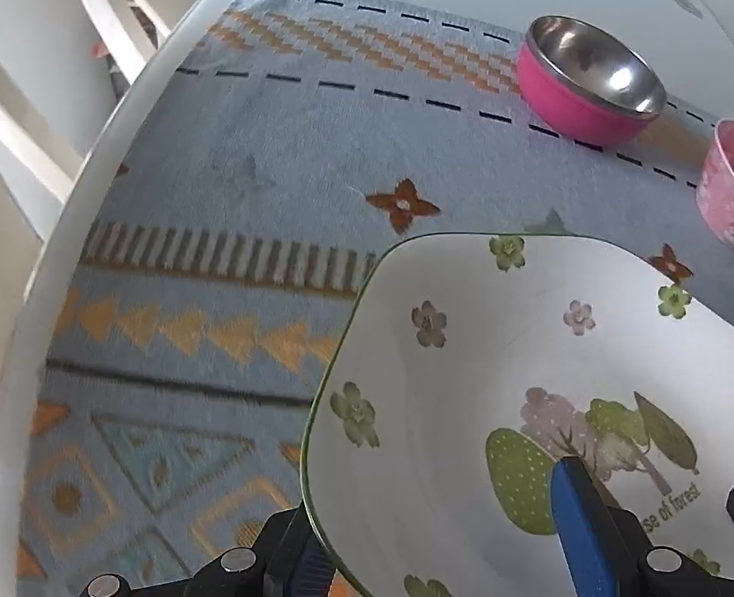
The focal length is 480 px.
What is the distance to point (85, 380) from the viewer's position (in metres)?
0.208

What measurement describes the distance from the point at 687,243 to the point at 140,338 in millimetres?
373

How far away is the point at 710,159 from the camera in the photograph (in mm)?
296

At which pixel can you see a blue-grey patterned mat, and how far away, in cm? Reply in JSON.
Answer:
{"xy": [223, 214], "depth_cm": 25.9}

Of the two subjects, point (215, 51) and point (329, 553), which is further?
point (215, 51)

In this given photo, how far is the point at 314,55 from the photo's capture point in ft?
1.093

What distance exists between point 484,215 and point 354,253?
0.282 ft

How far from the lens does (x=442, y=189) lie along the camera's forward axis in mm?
288

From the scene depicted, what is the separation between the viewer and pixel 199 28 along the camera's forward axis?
0.337m

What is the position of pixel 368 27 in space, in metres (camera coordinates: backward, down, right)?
(-0.361, -0.231, -0.008)

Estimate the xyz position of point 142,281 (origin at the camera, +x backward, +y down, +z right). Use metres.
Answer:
(-0.235, -0.011, -0.120)

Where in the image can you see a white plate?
[534, 387]

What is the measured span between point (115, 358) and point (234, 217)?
9.9cm

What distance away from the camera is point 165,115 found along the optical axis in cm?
28.8

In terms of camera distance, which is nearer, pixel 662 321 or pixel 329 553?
pixel 329 553

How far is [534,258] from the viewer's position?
0.613 ft

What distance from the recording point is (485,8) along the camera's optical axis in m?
0.410

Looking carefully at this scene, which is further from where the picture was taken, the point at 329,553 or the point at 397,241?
the point at 397,241

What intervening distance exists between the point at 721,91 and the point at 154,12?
0.707 metres

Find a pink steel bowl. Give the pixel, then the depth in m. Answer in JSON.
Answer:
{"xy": [592, 75], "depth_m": 0.328}
